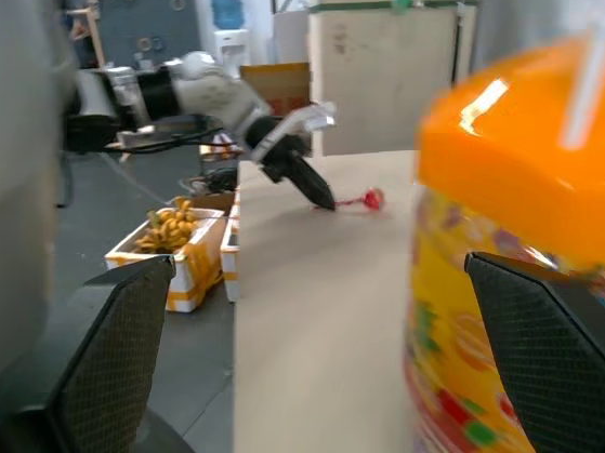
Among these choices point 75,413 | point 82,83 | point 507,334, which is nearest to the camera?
point 75,413

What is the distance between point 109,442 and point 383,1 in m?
1.123

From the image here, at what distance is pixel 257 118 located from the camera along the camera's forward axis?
507mm

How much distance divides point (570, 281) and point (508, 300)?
1.3cm

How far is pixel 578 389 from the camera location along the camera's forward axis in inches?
2.51

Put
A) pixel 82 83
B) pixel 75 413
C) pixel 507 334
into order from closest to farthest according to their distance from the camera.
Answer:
pixel 75 413
pixel 507 334
pixel 82 83

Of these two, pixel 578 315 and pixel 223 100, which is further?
pixel 223 100

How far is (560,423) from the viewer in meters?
0.068

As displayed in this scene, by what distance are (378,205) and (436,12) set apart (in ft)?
2.420

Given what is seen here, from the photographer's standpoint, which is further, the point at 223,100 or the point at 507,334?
the point at 223,100

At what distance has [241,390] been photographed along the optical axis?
0.986 ft

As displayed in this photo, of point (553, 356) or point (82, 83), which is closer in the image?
point (553, 356)

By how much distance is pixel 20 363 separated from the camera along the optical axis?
0.059m

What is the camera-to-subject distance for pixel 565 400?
0.066 metres

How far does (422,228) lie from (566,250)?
0.060m

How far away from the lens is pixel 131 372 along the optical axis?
0.248 feet

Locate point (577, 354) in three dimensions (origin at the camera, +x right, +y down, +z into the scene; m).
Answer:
(0.042, 0.020, 0.064)

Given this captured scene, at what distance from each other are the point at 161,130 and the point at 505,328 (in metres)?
0.468

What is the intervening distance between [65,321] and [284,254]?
1.340 ft

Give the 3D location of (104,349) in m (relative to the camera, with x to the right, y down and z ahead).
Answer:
(-0.031, 0.019, 0.065)

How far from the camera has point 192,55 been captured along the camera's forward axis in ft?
1.605

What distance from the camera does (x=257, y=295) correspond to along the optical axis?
40.7 centimetres

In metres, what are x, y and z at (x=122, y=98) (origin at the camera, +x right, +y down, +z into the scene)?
(-0.189, -0.134, 0.448)
